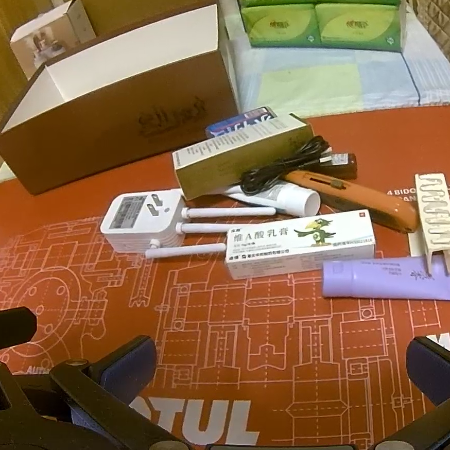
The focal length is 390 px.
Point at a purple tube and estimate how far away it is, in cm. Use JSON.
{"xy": [378, 277], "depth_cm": 29.0}
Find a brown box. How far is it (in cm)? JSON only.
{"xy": [134, 93], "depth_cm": 40.2}
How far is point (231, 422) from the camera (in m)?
0.263
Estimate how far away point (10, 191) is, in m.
0.522
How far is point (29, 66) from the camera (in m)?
0.558
